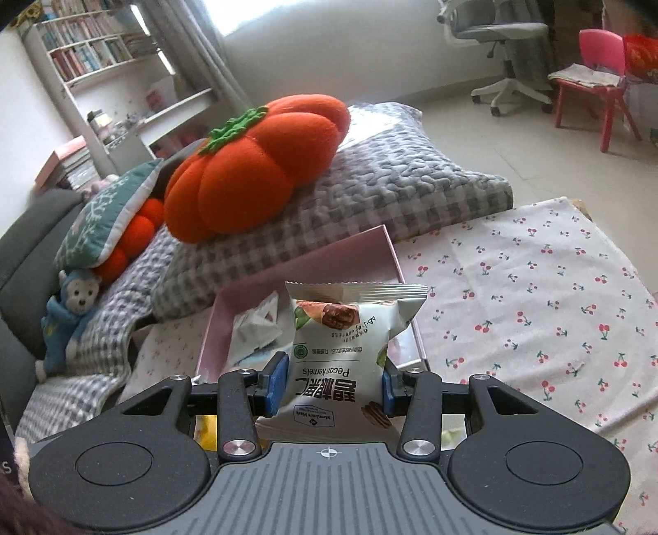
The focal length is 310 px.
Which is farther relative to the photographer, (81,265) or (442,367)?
(81,265)

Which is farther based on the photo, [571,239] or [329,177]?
[329,177]

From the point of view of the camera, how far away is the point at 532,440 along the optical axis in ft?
0.166

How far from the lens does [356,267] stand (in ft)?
1.312

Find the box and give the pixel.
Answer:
[390, 251]

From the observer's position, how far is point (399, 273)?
307 mm

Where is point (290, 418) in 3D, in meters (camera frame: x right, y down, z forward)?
(-0.016, 0.055, 0.116)

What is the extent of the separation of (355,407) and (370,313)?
0.123 ft

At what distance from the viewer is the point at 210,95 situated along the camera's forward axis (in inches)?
64.72

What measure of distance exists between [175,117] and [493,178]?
1.640 m

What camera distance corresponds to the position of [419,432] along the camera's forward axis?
2.45 inches

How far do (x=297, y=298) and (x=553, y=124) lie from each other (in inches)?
64.55

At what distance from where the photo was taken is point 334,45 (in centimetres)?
160.2

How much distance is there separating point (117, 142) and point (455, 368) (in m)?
1.806

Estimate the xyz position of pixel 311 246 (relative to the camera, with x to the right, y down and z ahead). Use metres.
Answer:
(-0.026, -0.053, 0.433)

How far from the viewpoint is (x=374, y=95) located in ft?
6.127

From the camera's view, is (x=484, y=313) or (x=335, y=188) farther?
(x=335, y=188)

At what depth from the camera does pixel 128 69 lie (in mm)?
1400
